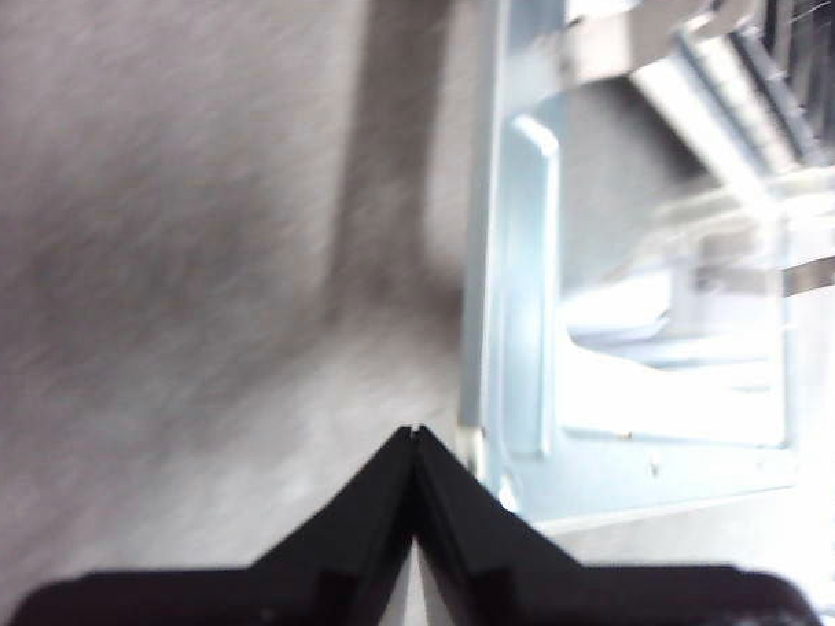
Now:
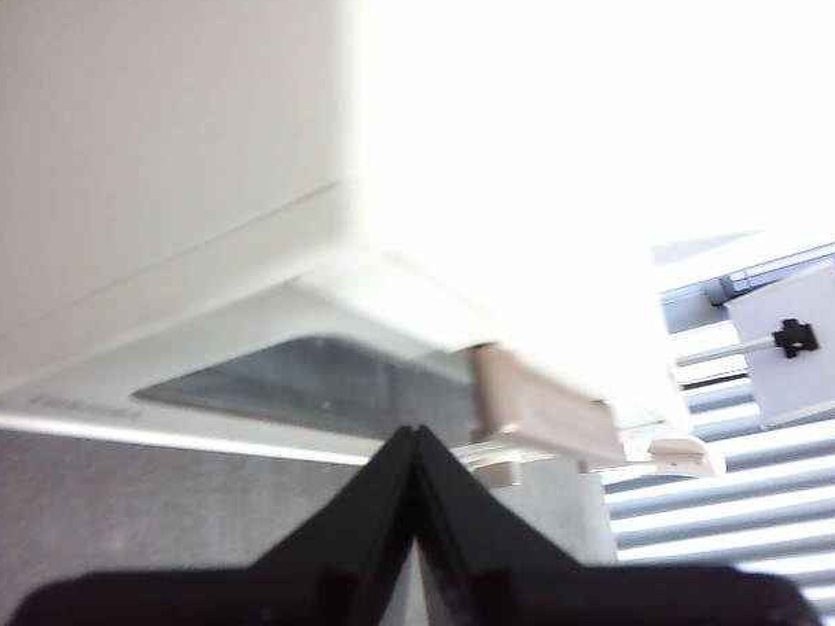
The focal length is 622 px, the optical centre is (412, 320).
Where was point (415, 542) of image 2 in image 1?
on the gripper
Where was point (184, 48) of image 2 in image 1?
out of view
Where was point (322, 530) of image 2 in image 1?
on the gripper
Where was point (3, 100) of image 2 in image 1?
out of view
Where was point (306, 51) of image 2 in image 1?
out of view
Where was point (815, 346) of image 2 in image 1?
out of view
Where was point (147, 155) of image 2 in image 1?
out of view
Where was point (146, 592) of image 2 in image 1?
on the gripper
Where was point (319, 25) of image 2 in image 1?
out of view
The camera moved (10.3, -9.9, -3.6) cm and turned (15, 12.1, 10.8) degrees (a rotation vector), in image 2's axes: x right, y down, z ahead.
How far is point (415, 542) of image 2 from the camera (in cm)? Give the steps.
Same point in image 1: it moves with the camera, so can't triangulate
Estimated depth ~ 11.8 cm
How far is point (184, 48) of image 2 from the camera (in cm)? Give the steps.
Same point in image 1: out of view, so can't triangulate
Estimated depth ~ 16.0 cm
